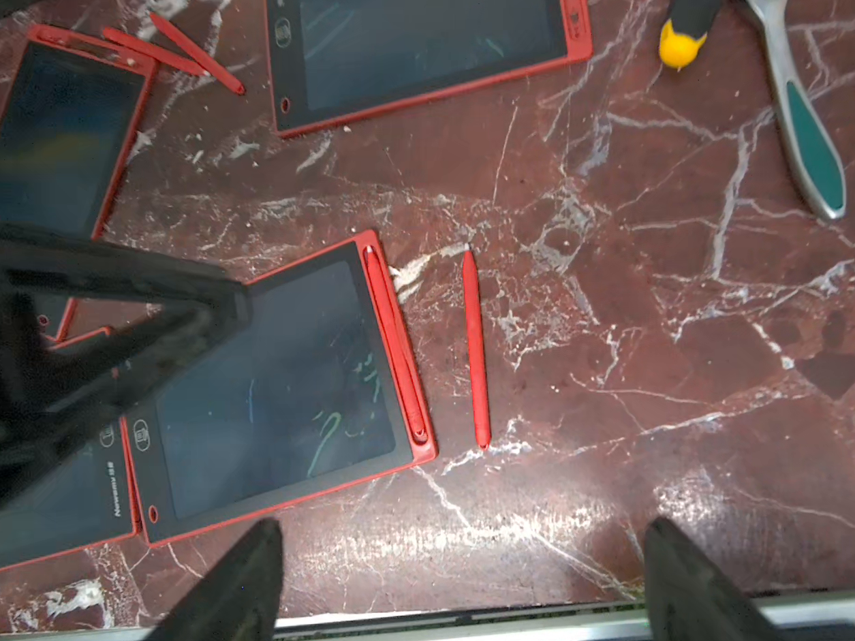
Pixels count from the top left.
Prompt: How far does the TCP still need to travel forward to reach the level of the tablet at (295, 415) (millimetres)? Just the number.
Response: 174

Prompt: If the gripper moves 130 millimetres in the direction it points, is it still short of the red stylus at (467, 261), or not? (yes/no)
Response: Yes

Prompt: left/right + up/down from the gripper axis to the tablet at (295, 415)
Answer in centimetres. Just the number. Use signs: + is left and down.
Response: [11.1, 12.5]

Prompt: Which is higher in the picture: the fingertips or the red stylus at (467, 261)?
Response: The red stylus at (467, 261)

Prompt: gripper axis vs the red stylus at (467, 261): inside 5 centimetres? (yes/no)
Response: Yes

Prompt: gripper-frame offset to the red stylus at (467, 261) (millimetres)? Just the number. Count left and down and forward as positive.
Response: [-3, 33, 204]

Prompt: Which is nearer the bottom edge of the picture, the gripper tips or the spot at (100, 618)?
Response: The spot at (100, 618)

